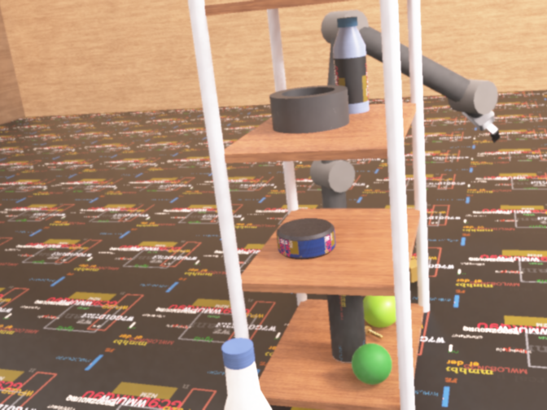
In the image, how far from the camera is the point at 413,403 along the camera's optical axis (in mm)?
815

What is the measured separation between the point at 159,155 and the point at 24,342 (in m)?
1.447

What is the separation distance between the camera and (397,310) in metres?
0.775

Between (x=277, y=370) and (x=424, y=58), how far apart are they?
0.774m

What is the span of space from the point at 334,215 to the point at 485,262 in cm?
39.5

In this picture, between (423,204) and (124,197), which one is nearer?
(423,204)

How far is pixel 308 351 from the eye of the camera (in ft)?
3.241

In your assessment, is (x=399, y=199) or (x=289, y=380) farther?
(x=289, y=380)

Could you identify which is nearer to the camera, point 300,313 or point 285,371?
point 285,371

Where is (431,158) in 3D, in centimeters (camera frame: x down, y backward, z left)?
(-15.3, -205.1, -51.5)

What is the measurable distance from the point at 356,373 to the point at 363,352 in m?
0.031

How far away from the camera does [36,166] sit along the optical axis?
2.573 meters

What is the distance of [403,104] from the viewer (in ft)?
3.216

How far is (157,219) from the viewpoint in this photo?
1.744 m

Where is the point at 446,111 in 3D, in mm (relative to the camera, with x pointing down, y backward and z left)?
(-416, -2775, -766)

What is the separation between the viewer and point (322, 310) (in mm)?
1113

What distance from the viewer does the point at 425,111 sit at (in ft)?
9.272
